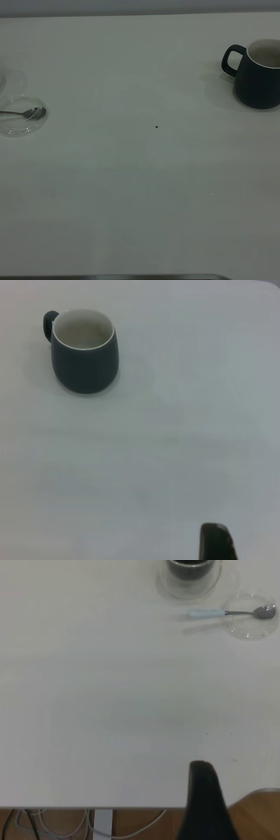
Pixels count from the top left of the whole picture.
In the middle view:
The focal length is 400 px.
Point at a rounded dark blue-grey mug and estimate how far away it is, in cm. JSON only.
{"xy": [85, 353], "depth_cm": 51.0}
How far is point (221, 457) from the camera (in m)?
0.539
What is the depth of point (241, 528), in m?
0.491
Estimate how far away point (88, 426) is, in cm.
54.7
